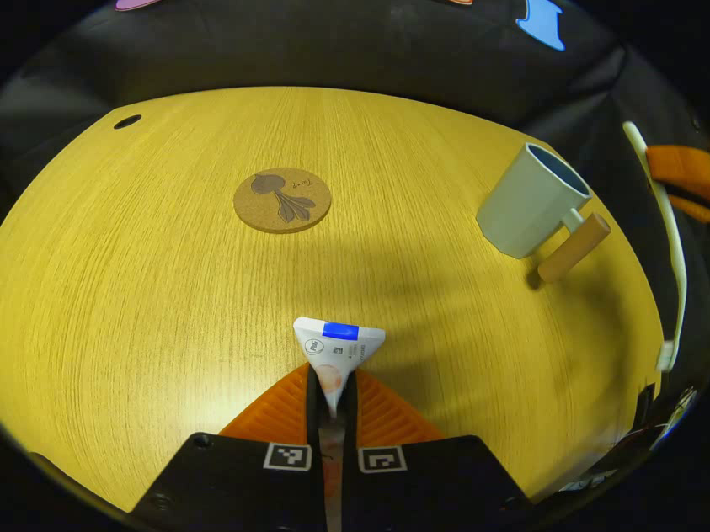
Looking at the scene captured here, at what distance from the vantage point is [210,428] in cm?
11.2

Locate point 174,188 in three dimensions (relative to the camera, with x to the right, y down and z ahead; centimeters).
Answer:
(-17.1, -8.5, 20.6)

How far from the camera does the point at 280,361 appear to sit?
146 millimetres

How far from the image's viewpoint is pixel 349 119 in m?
0.329

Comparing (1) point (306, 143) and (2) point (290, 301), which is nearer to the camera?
(2) point (290, 301)

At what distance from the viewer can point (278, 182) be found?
0.224 m

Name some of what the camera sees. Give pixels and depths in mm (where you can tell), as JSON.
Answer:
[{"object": "cup", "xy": [529, 202], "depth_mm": 175}, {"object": "toothpaste", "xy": [337, 349], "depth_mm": 131}, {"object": "desktop", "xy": [93, 295]}, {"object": "coaster", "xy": [282, 200], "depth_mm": 211}]

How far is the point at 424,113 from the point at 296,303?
1.421ft

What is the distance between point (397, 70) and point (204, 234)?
490mm

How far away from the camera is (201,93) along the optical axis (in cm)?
34.4

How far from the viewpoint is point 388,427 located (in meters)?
0.088

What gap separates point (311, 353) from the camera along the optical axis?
0.129 m

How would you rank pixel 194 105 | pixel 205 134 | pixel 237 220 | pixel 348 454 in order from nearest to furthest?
pixel 348 454
pixel 237 220
pixel 205 134
pixel 194 105

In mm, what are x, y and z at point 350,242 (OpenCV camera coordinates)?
(-3, -20, 205)

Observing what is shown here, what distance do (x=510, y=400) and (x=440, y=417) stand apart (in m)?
0.063

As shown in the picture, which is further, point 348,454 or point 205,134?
point 205,134

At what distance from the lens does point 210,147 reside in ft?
0.816

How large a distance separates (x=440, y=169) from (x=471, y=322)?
206 millimetres
